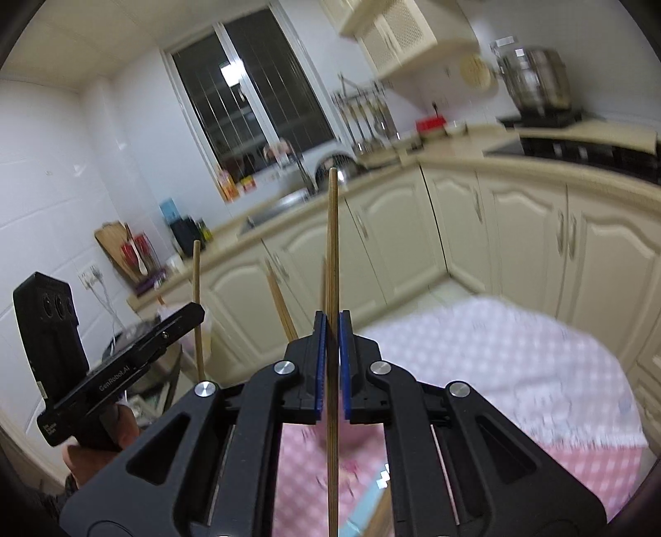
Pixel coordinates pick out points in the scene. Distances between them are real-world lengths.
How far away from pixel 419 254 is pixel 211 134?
5.090 feet

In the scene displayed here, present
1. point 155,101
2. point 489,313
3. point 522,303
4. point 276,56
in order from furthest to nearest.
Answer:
1. point 276,56
2. point 155,101
3. point 522,303
4. point 489,313

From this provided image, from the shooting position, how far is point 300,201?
55.54 inches

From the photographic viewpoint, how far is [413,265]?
4.533 ft

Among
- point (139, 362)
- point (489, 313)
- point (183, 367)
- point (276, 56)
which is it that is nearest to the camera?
point (139, 362)

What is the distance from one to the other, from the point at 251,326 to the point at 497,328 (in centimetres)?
120.8

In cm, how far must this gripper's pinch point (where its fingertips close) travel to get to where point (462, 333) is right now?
29.5

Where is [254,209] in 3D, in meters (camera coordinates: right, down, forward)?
(-0.522, -0.302, 1.633)

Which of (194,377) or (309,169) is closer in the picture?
(194,377)

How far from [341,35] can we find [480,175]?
146.2 cm

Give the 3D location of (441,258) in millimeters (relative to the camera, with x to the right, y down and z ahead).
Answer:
(636, 23, 1413)

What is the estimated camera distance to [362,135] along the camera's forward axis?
1616 millimetres

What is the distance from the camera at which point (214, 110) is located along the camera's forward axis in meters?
1.417

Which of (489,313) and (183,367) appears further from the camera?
(183,367)

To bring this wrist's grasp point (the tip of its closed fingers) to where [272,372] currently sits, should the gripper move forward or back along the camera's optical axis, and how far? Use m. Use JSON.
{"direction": "back", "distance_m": 0.055}

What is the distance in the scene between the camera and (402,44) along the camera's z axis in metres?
1.023

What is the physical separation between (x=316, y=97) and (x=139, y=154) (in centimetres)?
129.7

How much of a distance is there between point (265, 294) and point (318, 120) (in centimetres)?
122.7

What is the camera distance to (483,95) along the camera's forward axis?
1.055 metres

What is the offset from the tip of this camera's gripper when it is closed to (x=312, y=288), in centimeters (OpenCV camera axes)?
(-10.2, 13.7, 114.8)

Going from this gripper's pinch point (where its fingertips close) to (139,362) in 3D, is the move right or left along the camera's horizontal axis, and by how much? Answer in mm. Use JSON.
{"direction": "left", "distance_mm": 120}

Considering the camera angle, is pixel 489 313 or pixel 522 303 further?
pixel 522 303

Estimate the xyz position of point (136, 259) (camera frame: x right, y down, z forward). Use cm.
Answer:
(-103.9, 2.7, 105.9)

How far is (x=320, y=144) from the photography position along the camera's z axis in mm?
1679

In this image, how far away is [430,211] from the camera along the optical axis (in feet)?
4.217

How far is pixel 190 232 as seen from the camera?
50.05 inches

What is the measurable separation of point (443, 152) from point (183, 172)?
1.551m
